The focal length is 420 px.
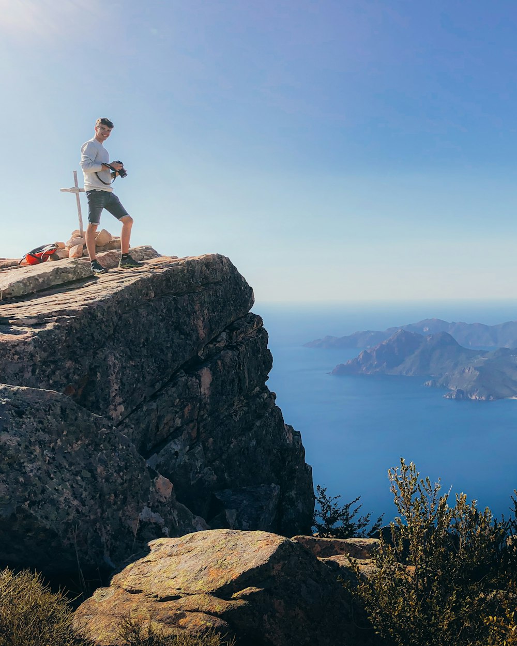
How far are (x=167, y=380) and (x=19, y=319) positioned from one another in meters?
5.17

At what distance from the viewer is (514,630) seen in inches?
219

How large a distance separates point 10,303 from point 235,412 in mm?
9708

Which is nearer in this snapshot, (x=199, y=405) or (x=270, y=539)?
(x=270, y=539)

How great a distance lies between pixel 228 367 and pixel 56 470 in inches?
418

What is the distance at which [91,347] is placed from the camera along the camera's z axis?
12336 millimetres

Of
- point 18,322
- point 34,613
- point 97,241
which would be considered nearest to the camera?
point 34,613

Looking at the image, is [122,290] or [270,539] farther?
[122,290]

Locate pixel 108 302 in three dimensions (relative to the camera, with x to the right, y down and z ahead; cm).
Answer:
(-476, -67, 1328)

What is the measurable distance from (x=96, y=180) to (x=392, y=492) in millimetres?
13423

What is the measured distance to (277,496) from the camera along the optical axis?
1758 centimetres

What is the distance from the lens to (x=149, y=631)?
17.5 feet

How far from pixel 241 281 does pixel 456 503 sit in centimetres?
1420

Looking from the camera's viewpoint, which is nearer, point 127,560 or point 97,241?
point 127,560

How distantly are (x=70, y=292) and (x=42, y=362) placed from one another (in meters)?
4.18

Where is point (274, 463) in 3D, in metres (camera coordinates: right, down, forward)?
(0.75, 6.65, 19.78)

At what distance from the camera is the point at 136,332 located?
1397 cm

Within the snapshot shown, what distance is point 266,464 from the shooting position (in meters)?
19.2

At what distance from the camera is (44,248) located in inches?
790

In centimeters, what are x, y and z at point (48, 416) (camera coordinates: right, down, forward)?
(-396, 177, 788)

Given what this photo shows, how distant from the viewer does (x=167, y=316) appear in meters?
15.4

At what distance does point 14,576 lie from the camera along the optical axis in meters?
6.75

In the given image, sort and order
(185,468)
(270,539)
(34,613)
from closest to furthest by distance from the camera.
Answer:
(34,613) → (270,539) → (185,468)
